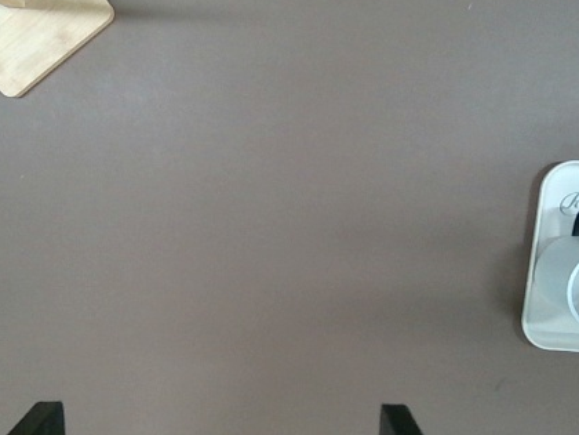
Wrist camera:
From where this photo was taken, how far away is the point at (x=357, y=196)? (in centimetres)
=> 63 cm
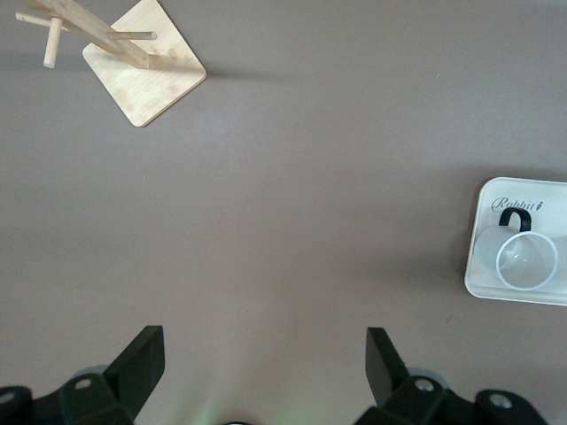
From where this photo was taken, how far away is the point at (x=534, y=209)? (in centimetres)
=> 61 cm
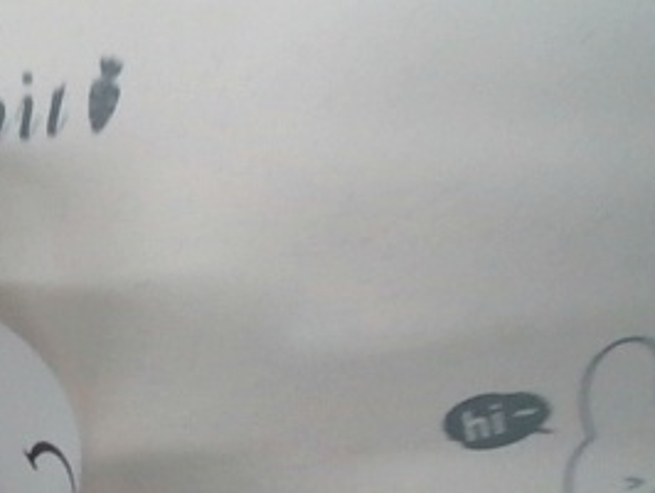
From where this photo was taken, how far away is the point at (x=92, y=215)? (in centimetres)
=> 23 cm
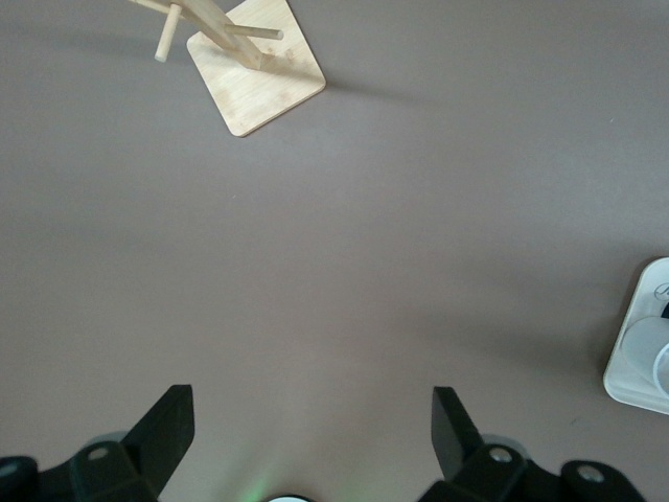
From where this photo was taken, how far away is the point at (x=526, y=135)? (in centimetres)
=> 56 cm
